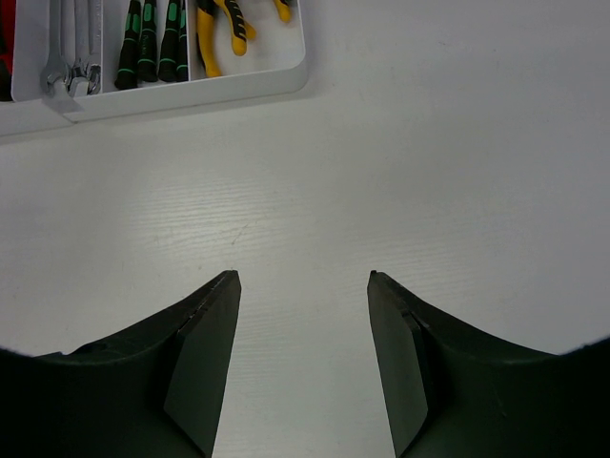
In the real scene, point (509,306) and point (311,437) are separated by 18.8cm, point to point.
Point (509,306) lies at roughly 29.7cm from the camera.
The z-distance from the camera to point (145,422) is 6.7cm.
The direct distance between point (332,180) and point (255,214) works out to 7.3cm.
